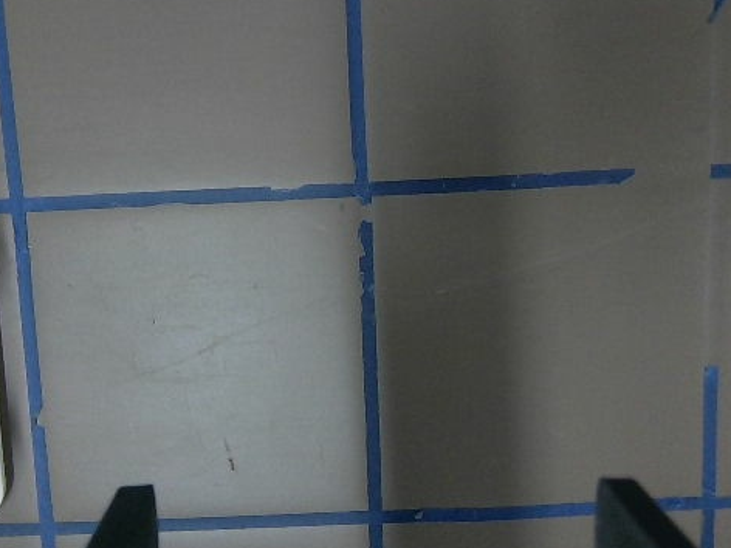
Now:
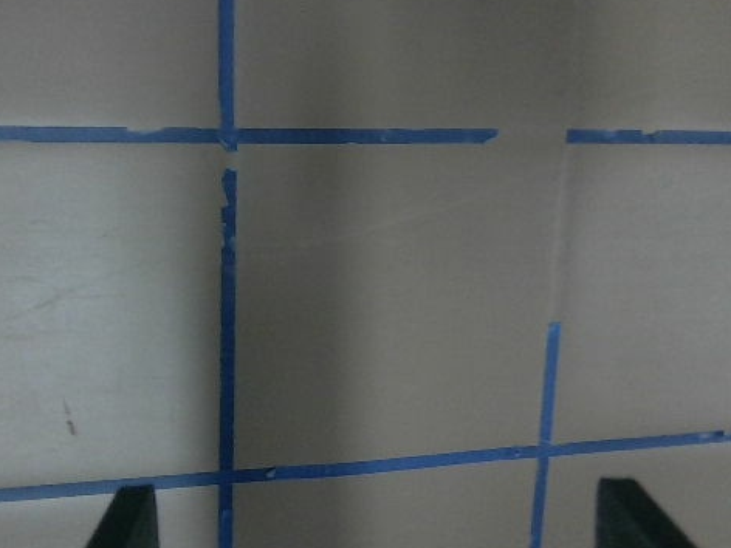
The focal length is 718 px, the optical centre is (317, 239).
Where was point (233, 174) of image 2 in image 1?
[369, 225]
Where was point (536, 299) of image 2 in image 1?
[689, 340]
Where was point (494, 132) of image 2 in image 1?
[631, 172]
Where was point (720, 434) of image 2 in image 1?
out of view
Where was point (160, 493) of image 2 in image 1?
[312, 530]
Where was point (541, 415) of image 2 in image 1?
[702, 463]
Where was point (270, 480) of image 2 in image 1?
[419, 522]
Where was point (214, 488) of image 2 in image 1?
[364, 527]
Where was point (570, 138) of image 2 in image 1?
[716, 173]
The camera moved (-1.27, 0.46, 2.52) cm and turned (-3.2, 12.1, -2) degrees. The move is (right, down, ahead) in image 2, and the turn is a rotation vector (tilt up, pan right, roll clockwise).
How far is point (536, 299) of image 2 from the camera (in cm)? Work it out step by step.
Match in image 1: (689, 340)
Lens distortion: small
With the camera's turn undone = (689, 340) rotated by (3.2, -12.1, 2) degrees = (509, 302)
Parallax in x = 509 − 536 = -27 px
Pixels from centre = 509 − 317 = 192 px
Depth = (focal length × move right − pixels from centre × move ahead) / parallax = (718 × (-1.27) − 192 × 2.52) / (-27) = (-911.86 − 483.84) / (-27) = -1395.7 / (-27) = 51.7 cm
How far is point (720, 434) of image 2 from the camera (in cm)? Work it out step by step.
Match in image 1: out of view, so can't triangulate
Estimated depth ≈ 57.7 cm
